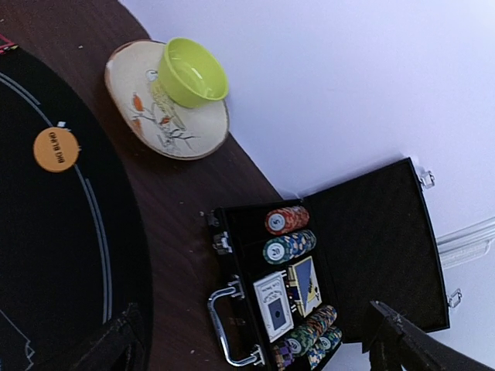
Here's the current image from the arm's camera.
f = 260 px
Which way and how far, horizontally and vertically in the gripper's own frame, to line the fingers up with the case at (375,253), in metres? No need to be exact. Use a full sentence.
In the gripper's frame, pointing the fingers straight at the case at (375,253) calls for a shift of 0.21 m right and 0.18 m down.

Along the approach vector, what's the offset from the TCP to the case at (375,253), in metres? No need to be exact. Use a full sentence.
Only counting the approach direction, the case at (375,253) is forward of the fingertip plane by 0.26 m.

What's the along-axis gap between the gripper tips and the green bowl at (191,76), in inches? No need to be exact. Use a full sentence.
The approach-axis offset between the TCP and the green bowl at (191,76) is 14 in.

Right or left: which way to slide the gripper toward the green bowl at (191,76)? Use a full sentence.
For alignment with the green bowl at (191,76), the direction of travel is left.

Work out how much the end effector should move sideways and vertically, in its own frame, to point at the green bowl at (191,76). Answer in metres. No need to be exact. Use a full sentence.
To center the green bowl at (191,76) on the tool axis, the gripper moves 0.09 m left and 0.09 m up.

